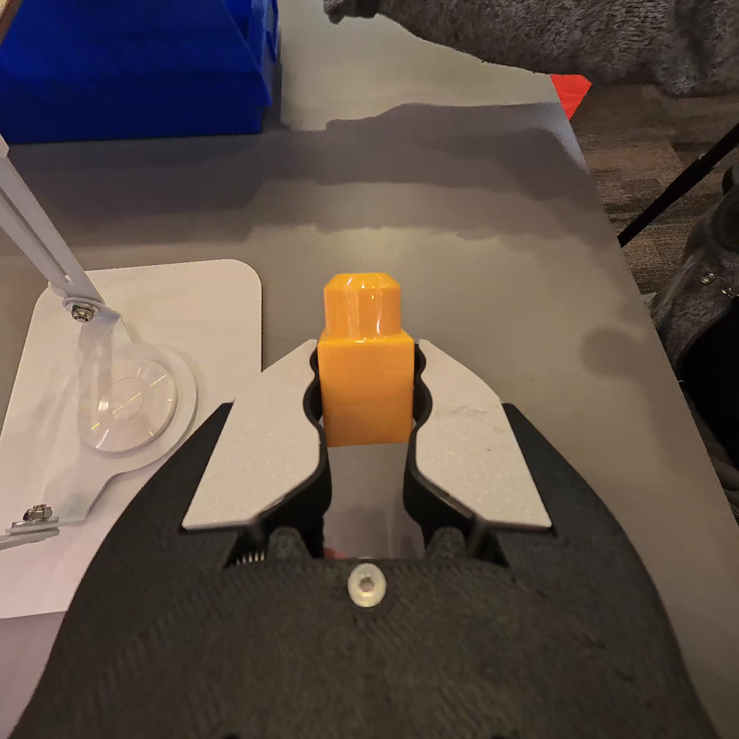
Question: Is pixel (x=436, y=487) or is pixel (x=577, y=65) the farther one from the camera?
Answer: pixel (x=577, y=65)

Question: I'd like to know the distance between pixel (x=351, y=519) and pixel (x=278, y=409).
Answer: 0.131 metres

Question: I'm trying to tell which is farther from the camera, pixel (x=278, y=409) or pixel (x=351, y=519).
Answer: pixel (x=351, y=519)

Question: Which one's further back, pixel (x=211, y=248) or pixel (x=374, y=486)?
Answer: pixel (x=211, y=248)

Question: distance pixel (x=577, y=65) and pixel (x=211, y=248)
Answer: 0.324 metres

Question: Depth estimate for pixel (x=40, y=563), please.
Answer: 0.180 metres

